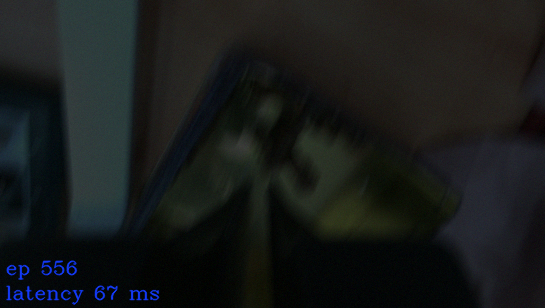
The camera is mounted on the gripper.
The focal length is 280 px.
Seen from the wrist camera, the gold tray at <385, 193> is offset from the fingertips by 10 cm to the right.
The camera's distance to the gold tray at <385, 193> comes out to 23 cm.
